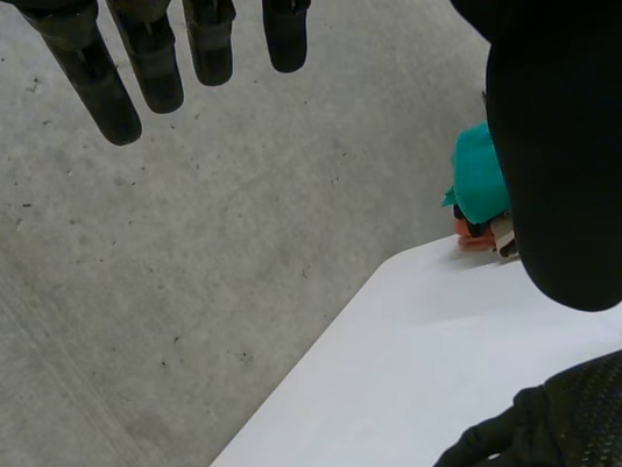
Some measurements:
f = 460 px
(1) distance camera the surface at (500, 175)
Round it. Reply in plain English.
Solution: Around 62 cm.
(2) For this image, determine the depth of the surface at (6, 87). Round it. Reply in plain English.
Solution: I'd say 59 cm.
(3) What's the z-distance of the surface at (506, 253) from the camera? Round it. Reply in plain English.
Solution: About 65 cm.
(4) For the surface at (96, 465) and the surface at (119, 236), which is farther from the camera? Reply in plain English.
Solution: The surface at (119, 236) is the more distant one.
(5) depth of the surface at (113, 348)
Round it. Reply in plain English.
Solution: Approximately 59 cm.
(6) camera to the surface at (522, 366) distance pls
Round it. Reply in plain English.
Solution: Estimated at 45 cm.
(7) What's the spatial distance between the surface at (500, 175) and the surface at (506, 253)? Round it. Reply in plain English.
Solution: I'd say 11 cm.
